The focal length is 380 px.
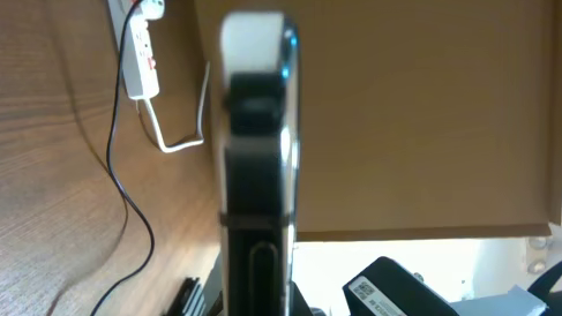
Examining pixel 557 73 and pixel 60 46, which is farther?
pixel 557 73

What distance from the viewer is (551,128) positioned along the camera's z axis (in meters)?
0.829

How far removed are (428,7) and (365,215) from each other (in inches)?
19.09

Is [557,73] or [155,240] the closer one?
[155,240]

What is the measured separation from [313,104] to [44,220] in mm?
637

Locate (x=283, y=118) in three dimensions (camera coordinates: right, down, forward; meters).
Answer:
(0.000, -0.005, 0.051)

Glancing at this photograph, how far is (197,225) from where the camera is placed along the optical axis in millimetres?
737

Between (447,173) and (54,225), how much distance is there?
0.806 metres

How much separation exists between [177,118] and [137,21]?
216mm

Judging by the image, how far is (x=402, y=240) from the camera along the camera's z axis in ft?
3.062

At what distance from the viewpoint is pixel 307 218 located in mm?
953

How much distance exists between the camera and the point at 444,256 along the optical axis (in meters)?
2.717

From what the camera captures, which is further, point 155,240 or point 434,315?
point 155,240

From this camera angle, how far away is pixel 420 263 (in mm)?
2794

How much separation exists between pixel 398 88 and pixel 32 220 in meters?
0.734

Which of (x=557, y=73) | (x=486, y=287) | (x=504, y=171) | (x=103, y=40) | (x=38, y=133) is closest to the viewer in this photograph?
(x=38, y=133)

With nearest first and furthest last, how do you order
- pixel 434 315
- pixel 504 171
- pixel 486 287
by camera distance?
pixel 434 315 → pixel 504 171 → pixel 486 287

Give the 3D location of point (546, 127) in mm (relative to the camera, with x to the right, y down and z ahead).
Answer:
(577, -66, 830)

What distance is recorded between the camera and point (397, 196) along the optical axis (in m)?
0.911

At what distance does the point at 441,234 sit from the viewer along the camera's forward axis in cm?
91.9

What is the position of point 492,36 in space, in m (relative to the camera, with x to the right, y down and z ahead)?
(0.436, -0.252, 0.790)

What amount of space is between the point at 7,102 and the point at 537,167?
979 mm

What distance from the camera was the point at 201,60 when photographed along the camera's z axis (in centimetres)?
86.2
